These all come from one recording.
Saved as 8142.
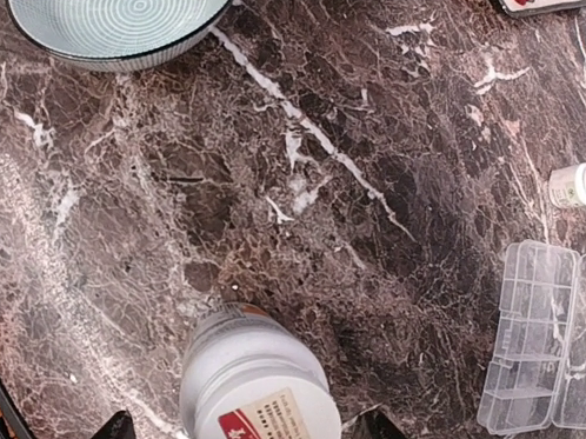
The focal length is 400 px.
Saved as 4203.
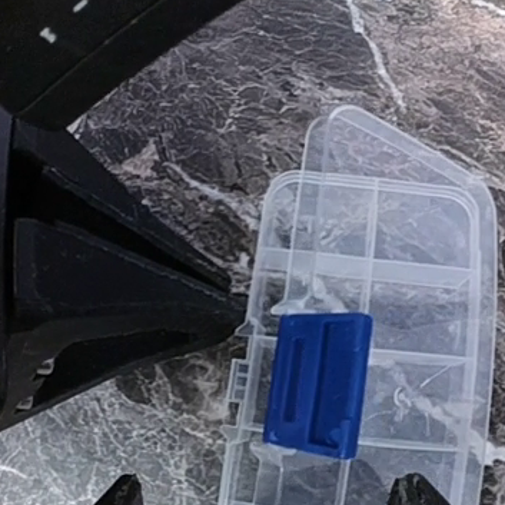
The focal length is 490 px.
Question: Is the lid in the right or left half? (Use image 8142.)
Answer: right

